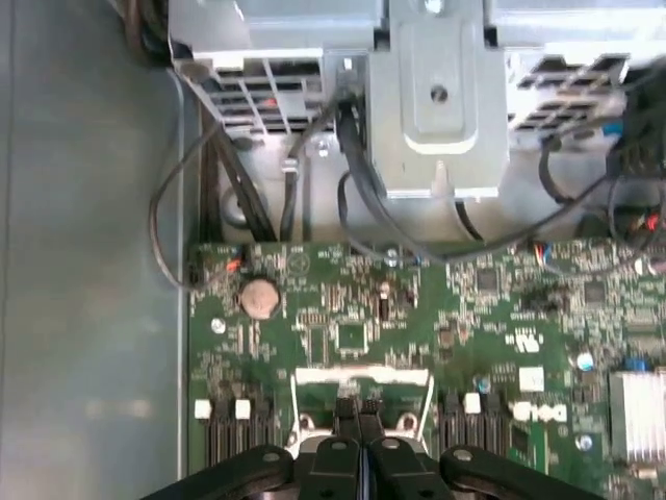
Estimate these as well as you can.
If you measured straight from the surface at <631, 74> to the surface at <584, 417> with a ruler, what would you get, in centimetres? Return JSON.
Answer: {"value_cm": 16.9}
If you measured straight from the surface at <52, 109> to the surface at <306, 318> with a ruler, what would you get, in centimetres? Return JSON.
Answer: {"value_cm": 14.5}
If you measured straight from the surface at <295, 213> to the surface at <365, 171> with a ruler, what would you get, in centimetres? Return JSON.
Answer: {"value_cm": 9.4}
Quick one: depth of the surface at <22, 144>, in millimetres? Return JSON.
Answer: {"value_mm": 110}
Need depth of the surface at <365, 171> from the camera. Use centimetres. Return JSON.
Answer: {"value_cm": 15.5}
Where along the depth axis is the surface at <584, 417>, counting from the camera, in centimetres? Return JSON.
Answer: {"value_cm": 21.8}
